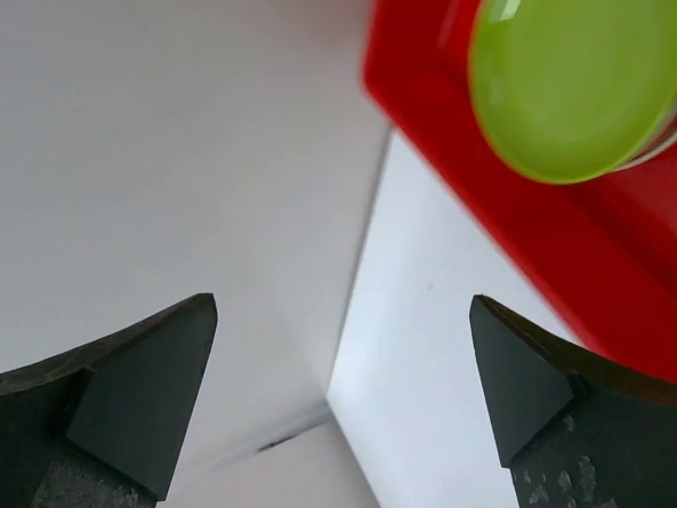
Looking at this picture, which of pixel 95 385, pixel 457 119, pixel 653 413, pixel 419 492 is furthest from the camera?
pixel 419 492

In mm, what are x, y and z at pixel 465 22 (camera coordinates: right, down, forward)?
(112, -205, 386)

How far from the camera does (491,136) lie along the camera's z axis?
32.0 cm

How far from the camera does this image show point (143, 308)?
1.815 ft

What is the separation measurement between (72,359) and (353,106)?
1.462 ft

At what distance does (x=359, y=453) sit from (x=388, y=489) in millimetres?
114

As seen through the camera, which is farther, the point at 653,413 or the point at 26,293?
the point at 26,293

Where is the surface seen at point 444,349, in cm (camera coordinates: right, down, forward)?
(13.2, 11.9, 55.1)

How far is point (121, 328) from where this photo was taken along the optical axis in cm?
55.6

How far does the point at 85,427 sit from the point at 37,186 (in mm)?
380

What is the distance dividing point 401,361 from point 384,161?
29.2 centimetres

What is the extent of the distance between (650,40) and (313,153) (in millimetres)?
342

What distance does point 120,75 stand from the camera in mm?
356

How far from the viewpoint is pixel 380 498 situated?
0.876 m

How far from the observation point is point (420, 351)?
23.82 inches

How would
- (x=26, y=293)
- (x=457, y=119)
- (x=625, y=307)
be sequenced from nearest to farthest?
1. (x=625, y=307)
2. (x=457, y=119)
3. (x=26, y=293)

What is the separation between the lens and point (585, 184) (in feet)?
1.050

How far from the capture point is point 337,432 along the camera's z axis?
106.1cm

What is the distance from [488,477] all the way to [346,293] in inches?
13.92

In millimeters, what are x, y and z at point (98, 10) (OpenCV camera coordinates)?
(-169, -172, 319)

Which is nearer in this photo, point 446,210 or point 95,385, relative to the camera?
point 95,385

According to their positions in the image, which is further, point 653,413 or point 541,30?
point 541,30

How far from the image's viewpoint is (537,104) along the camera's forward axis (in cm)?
30.0
